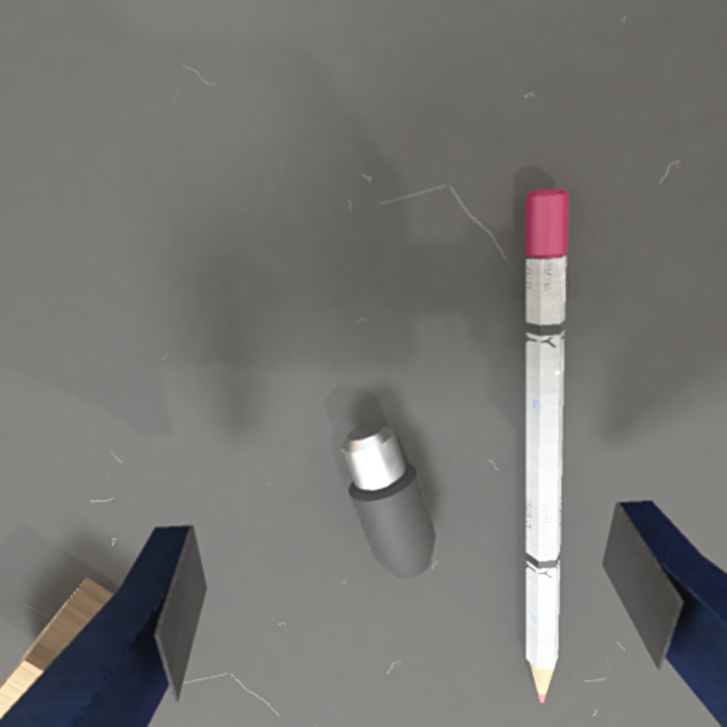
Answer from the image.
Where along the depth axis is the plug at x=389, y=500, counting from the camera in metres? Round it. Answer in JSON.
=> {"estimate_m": 0.13}
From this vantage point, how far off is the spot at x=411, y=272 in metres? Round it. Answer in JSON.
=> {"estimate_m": 0.14}
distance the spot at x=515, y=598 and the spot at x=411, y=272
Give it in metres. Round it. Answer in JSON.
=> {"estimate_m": 0.10}
